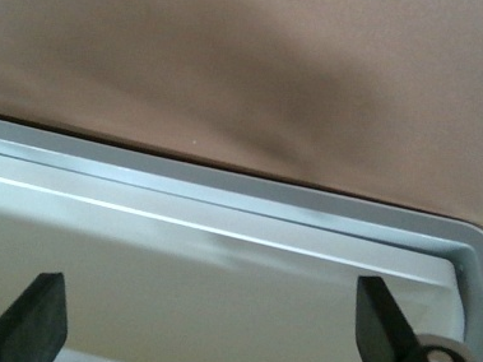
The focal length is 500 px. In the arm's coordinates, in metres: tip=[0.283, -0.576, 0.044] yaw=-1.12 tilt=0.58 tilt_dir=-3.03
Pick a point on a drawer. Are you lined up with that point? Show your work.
Drawer: at (214, 213)
Where the gripper would land: (211, 303)
Gap right in the picture ≈ -0.008 m
Gap up in the picture ≈ 0.004 m
Picture right, in the arm's axes = (cos(yaw), sin(yaw)) = (cos(-1.12), sin(-1.12)) = (0.436, -0.900)
Picture up, in the arm's axes = (-sin(yaw), cos(yaw)) = (0.900, 0.436)
Move = gap right × picture right + gap up × picture up = -0.008 × (0.436, -0.900) + 0.004 × (0.900, 0.436) = (0.000, 0.009) m
Goal = tip + move = (0.283, -0.576) + (0.000, 0.009) = (0.283, -0.567) m
Distance to move = √(0.000² + 0.009²) = 0.009 m
Lined up (within 0.02 m)? 0.009 < 0.02, so yes
